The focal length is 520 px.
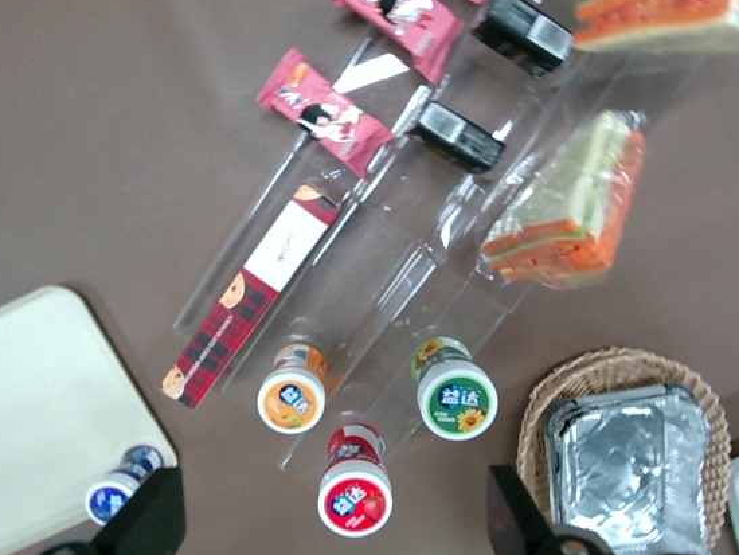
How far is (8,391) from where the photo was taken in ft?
1.953

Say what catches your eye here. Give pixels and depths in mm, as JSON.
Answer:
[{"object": "cream tray", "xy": [19, 413], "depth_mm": 600}, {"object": "sandwich", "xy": [677, 4], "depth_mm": 317}, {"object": "red-lidded cup", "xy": [355, 497], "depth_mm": 371}]

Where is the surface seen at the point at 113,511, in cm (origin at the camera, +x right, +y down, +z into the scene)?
(-26.3, 24.1, 52.2)

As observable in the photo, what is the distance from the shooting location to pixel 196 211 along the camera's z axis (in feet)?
1.844

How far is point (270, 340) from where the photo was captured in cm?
58.8

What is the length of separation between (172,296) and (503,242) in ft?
1.238

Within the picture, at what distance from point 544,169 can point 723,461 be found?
41.3 centimetres

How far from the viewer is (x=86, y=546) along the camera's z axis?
4.06 inches

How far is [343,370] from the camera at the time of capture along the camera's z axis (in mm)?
593

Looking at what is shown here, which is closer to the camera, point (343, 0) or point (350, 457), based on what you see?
point (350, 457)

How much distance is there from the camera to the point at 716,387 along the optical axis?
0.605 metres

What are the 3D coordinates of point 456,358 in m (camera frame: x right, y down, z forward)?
(0.065, 0.061, 0.386)

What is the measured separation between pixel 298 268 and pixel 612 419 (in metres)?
0.381

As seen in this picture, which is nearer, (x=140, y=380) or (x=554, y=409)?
(x=554, y=409)

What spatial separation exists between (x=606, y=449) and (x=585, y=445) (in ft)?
0.086

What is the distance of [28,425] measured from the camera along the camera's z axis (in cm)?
60.3

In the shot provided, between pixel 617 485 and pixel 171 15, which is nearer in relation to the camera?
pixel 171 15

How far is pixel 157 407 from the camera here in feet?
1.978
